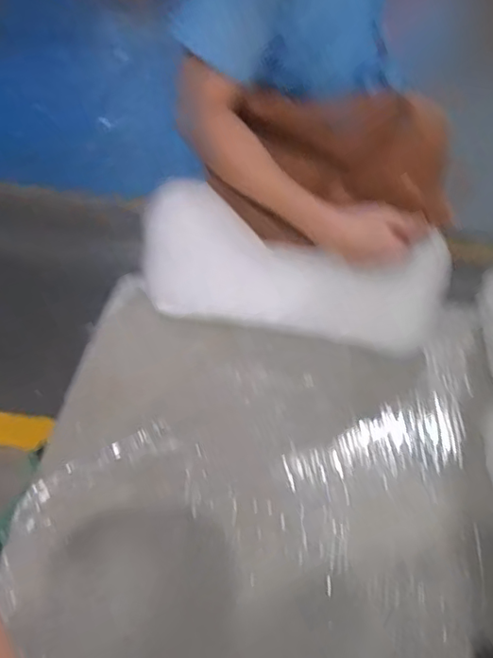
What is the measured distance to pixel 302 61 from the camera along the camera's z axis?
0.812 m

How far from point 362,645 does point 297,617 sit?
0.076 metres

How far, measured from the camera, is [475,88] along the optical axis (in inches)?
33.71

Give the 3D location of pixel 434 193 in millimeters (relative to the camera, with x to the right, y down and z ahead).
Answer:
(272, -195, 823)

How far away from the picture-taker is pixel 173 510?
2.418 ft

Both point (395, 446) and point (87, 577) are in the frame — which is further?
point (395, 446)

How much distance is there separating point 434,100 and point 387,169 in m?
0.132

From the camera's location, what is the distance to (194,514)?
2.425 ft

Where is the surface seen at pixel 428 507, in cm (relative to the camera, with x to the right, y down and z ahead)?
(23.6, 23.1, 73.9)

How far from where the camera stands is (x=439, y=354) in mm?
935

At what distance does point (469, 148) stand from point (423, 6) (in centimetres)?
23.8

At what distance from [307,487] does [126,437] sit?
0.835ft

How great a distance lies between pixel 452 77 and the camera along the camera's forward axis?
33.39 inches

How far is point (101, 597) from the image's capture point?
25.89 inches

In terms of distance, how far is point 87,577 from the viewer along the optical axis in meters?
0.670

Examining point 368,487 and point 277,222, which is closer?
point 368,487

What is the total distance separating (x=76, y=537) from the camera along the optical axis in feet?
2.285

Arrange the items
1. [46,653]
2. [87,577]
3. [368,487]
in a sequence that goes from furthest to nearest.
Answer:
[368,487]
[87,577]
[46,653]

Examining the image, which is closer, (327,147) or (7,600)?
(7,600)

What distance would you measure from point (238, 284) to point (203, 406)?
217 mm

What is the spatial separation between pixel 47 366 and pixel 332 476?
1913 mm

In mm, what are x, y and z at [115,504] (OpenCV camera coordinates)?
(-165, 222, 732)

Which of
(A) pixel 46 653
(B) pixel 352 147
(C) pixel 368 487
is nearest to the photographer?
(A) pixel 46 653
